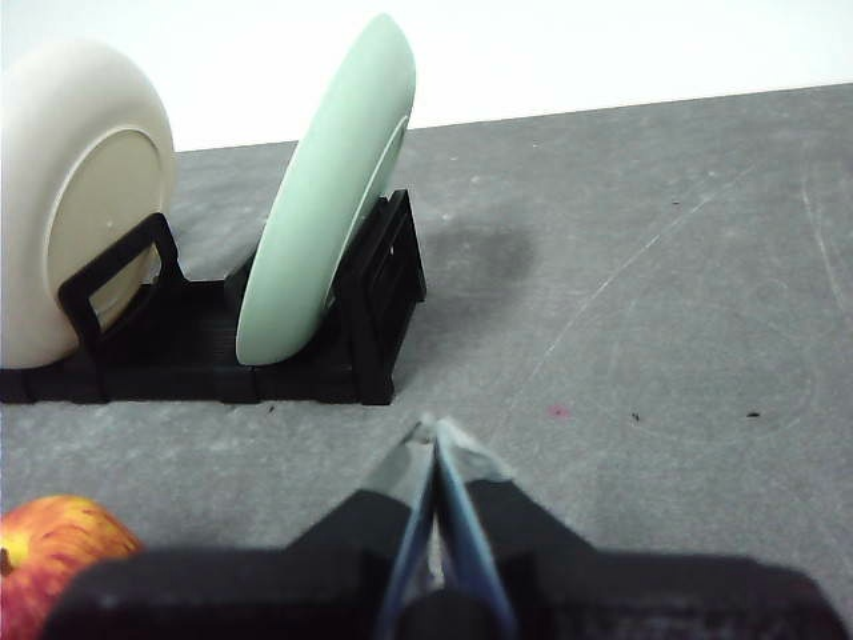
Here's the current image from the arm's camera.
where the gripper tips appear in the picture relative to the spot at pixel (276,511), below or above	above
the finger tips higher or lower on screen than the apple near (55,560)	higher
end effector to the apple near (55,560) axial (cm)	3.5
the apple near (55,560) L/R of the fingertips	left
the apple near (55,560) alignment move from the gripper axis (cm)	left 12.1, then down 6.9
